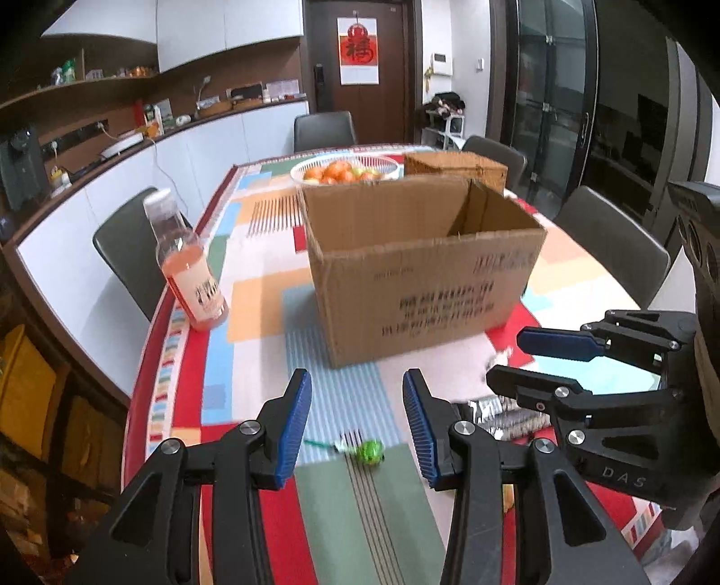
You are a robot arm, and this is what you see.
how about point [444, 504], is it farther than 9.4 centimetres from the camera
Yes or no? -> Yes
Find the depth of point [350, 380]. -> 29.1 centimetres
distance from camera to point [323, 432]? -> 24.9 centimetres
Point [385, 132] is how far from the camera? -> 218.5 centimetres
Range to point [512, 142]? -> 150.1 centimetres
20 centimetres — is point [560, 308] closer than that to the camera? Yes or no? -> No
